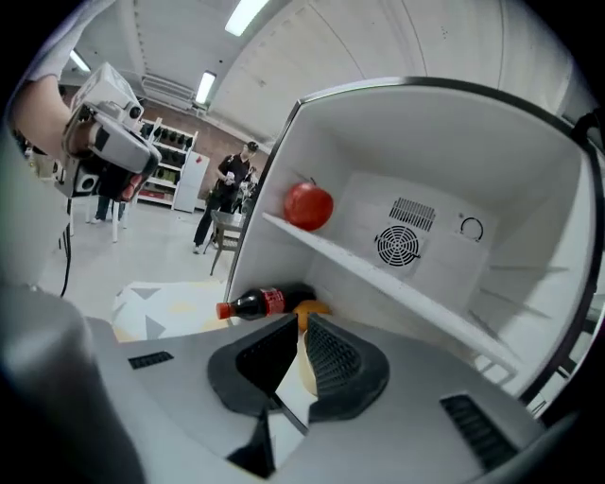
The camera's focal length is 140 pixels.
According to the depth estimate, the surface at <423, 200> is 22.9 centimeters from the camera.
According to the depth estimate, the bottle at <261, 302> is 25.1 centimeters from the camera.
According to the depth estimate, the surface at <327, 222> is 35.8 centimeters from the camera.
